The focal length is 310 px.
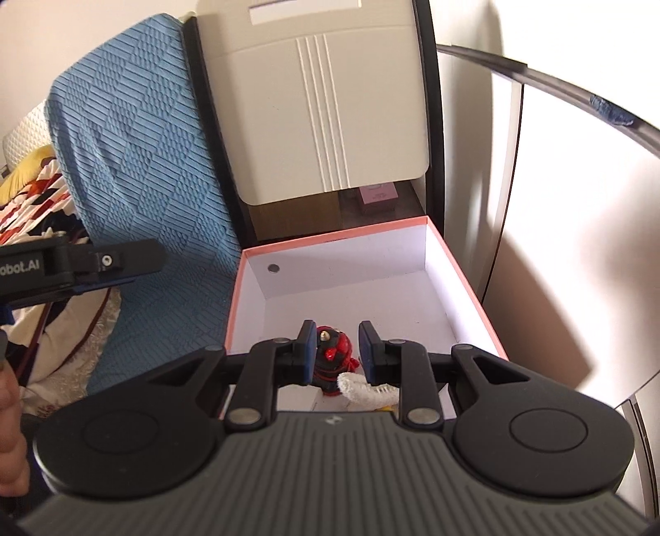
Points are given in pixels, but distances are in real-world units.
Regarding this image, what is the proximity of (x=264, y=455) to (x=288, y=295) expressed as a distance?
1.605ft

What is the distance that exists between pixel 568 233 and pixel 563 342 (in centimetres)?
15.3

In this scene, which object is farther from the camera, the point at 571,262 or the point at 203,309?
the point at 203,309

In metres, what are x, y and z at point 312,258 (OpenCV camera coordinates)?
(-0.038, 0.003, 0.487)

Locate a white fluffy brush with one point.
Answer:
[360,387]

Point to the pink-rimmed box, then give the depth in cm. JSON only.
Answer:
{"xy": [442, 276], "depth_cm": 43.6}

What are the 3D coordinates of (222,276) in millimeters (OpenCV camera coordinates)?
(-217, 38, 555)

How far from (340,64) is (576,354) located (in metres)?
0.498

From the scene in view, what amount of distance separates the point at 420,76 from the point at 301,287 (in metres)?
0.385

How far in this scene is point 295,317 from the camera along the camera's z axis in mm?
493

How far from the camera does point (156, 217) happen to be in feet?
1.544

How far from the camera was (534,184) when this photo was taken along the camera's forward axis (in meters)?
0.366

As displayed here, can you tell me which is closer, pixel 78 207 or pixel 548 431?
pixel 548 431

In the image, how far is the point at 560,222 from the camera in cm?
32.2

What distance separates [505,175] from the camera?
43.3cm

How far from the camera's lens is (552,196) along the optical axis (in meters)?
0.331

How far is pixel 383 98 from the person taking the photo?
36.6cm

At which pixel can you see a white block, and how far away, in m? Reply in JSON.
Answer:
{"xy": [299, 399], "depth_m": 0.356}

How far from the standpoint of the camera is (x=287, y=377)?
0.093 meters
